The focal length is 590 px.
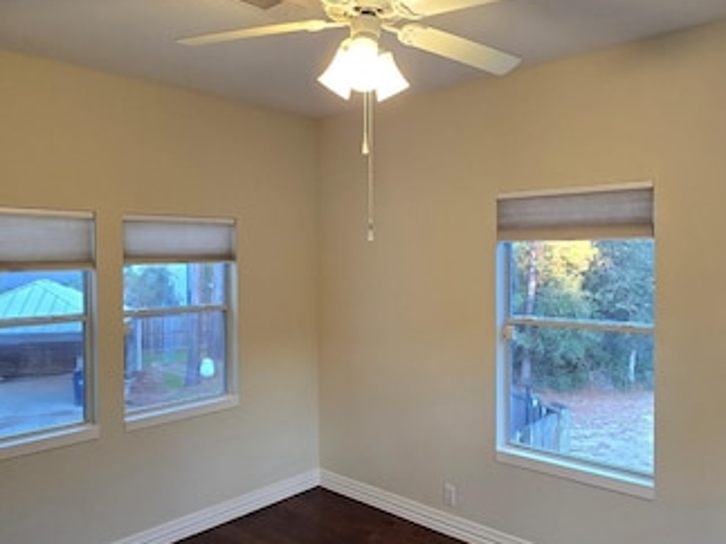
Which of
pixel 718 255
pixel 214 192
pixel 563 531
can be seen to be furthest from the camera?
pixel 214 192

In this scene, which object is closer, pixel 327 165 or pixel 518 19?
pixel 518 19

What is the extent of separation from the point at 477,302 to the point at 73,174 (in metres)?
2.24

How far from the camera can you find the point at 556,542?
2976mm

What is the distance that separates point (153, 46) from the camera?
2.85 meters

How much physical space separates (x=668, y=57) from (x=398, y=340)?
2.17 metres

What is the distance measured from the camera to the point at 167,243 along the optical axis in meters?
3.53

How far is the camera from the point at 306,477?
422 cm

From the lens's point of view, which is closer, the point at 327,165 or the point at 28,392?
the point at 28,392

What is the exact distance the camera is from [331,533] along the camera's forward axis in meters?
3.52

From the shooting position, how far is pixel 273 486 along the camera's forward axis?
4.03m

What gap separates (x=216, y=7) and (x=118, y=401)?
6.94 ft

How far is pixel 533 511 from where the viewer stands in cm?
306

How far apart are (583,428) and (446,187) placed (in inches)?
60.7

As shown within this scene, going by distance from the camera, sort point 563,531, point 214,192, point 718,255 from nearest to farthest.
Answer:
point 718,255 < point 563,531 < point 214,192

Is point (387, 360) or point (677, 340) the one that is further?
point (387, 360)

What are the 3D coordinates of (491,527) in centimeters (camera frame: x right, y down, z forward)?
(74, 145, 326)

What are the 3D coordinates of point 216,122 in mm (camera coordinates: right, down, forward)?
(-863, -910, 3673)

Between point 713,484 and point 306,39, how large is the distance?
105 inches

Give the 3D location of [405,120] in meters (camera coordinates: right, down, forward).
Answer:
(0.29, -0.94, 3.63)

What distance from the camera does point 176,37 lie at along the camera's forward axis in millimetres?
2736

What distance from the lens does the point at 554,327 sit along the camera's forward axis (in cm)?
307

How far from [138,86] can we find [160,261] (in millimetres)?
972
